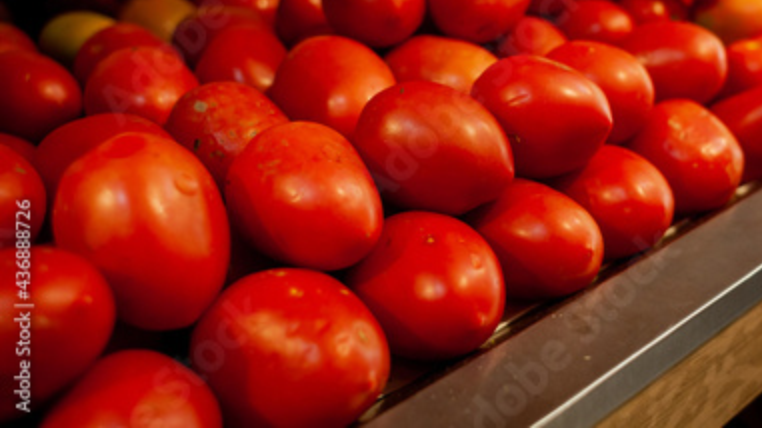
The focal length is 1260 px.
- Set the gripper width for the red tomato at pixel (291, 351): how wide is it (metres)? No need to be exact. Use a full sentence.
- A gripper closing on the red tomato at pixel (291, 351) needs an opening of about 0.05 m.
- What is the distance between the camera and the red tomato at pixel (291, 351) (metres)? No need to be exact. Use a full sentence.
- Looking through the camera, the red tomato at pixel (291, 351) is about 0.37 m away.
